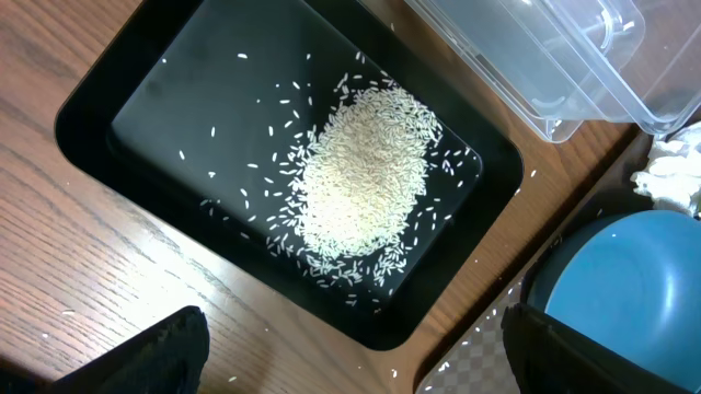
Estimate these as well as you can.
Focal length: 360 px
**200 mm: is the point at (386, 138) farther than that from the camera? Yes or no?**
yes

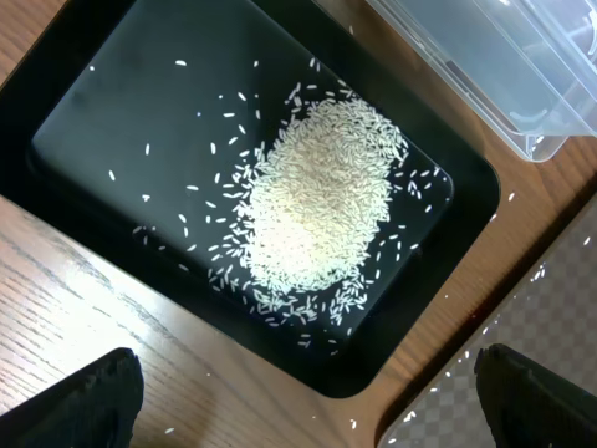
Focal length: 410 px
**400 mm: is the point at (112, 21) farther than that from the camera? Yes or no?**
no

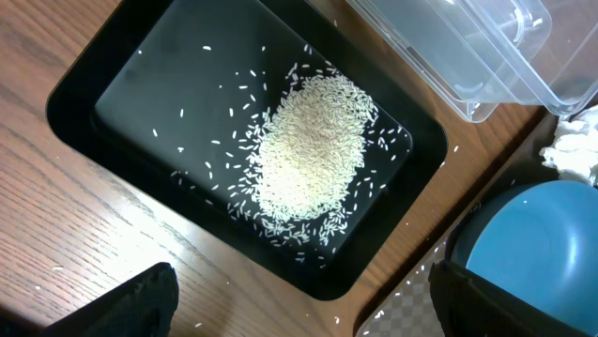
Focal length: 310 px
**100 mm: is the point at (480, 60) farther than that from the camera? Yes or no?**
yes

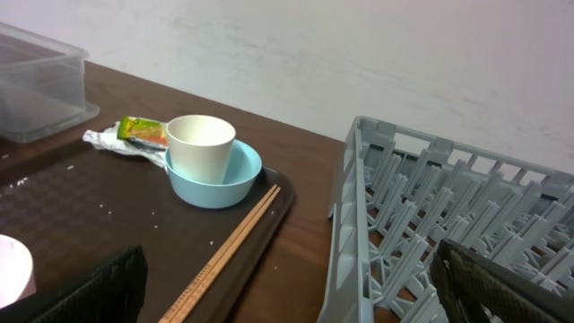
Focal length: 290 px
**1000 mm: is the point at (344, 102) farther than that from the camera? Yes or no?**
no

